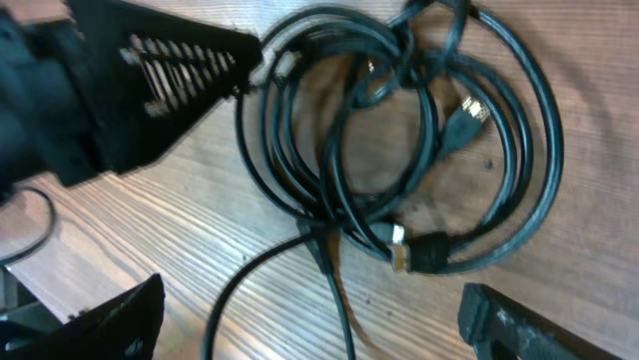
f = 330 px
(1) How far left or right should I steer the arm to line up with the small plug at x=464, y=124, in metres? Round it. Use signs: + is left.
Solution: -0.08
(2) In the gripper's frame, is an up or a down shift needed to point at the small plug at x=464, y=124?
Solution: up
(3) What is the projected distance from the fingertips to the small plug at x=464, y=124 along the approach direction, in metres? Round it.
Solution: 0.10
